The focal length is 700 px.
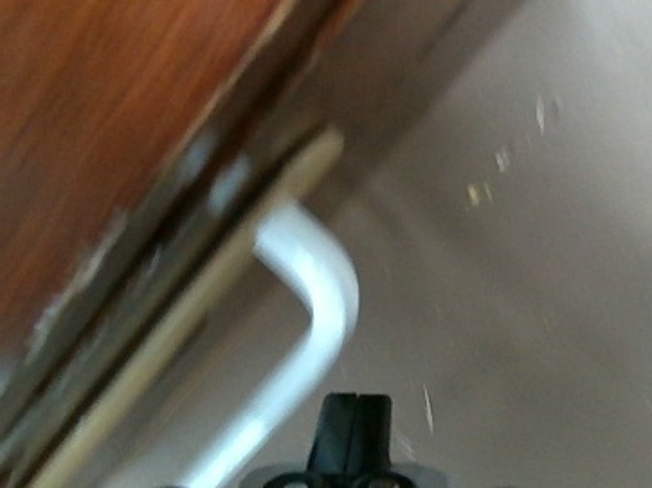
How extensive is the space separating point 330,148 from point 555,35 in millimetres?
154

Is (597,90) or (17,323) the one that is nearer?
(17,323)

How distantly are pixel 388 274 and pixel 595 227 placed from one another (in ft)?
0.300

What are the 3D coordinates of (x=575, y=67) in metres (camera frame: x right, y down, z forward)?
(0.098, -0.069, 0.263)

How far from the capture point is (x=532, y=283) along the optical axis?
291 mm

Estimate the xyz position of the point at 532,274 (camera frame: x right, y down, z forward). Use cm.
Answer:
(8.7, 1.3, 29.1)

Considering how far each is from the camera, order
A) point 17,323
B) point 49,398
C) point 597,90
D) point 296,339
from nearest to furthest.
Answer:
point 17,323 < point 49,398 < point 597,90 < point 296,339

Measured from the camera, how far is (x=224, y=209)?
128 mm

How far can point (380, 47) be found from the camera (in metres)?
0.130

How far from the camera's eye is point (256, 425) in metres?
0.170

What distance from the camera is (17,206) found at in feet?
0.342

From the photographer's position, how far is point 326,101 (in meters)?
0.127

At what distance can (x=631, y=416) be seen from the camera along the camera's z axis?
0.293 m

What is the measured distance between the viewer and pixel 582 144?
26.9 centimetres

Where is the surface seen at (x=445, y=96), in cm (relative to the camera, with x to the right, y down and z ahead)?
(5.0, -6.1, 28.3)

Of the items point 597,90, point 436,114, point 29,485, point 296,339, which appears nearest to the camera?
point 29,485

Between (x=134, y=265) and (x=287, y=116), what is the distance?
1.33 inches

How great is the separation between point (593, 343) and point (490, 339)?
0.043 m

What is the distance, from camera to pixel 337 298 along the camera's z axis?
153mm

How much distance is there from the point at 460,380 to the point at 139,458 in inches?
7.06

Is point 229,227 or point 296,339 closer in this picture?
point 229,227

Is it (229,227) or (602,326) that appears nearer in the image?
(229,227)

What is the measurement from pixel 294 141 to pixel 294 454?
0.252 meters
